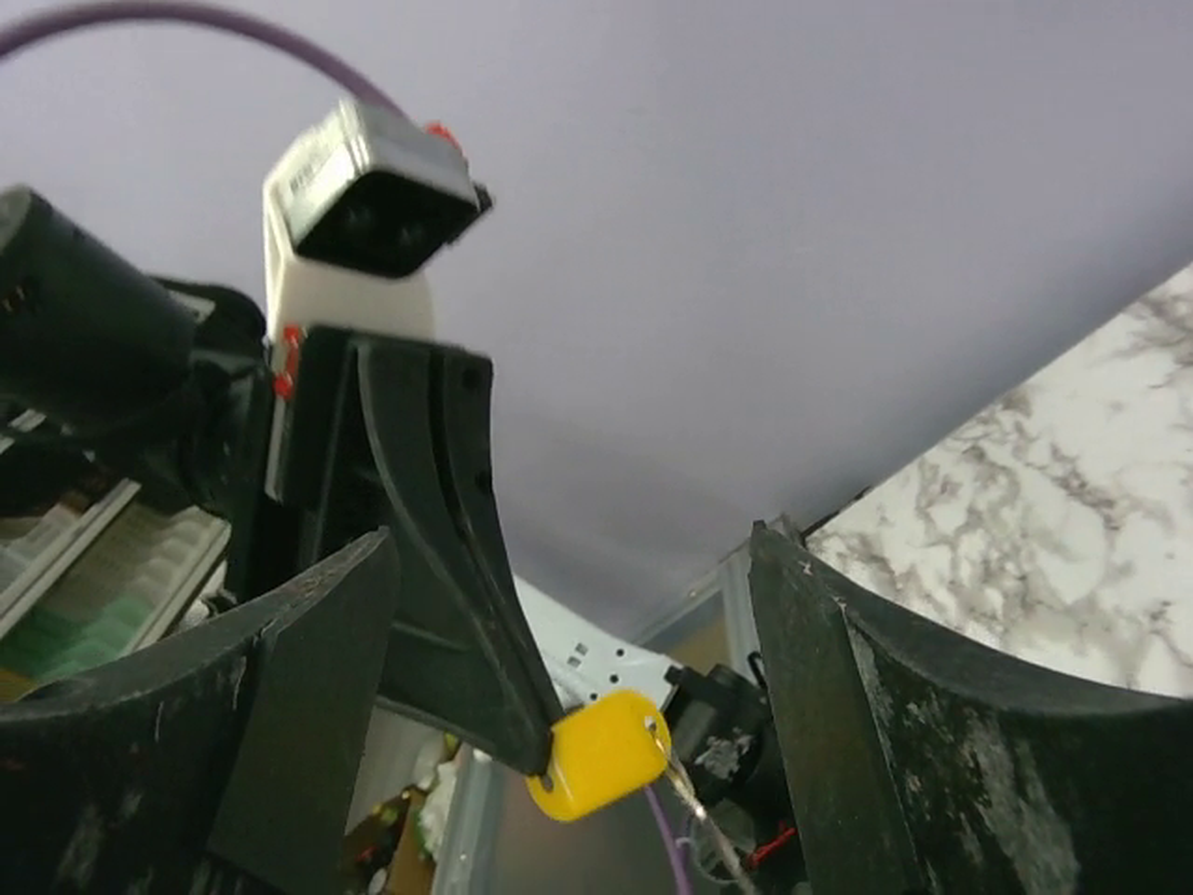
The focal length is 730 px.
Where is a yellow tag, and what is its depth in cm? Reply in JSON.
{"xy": [610, 746], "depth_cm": 17.5}
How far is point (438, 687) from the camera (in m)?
0.20
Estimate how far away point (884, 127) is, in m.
0.56
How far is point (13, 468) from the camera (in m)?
2.15
